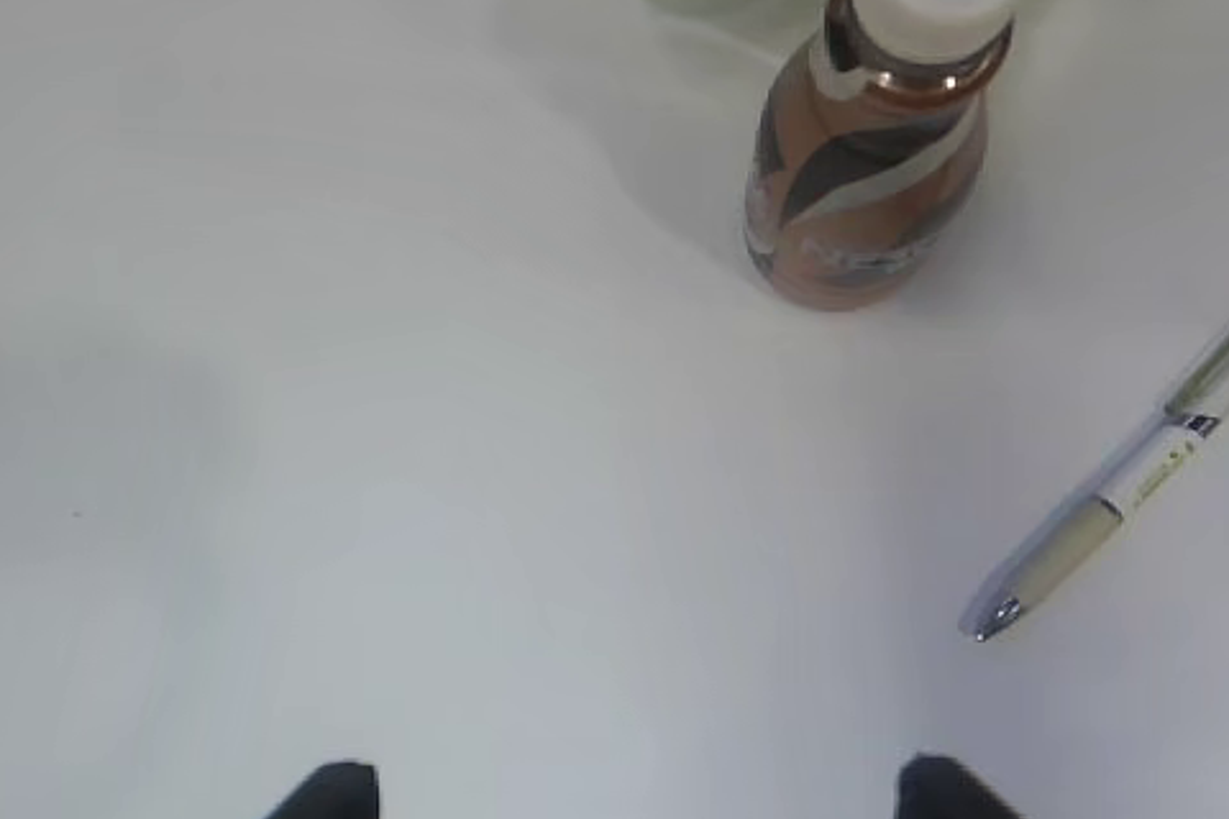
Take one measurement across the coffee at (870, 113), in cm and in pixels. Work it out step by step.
Physical span ≈ 5.2 cm
Edges: (770, 87), (983, 143)
Span in pixels = sqrt((983 - 770)^2 + (143 - 87)^2) = 220 px
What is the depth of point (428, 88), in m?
0.400
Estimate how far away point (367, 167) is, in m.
0.399
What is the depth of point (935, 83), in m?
0.251
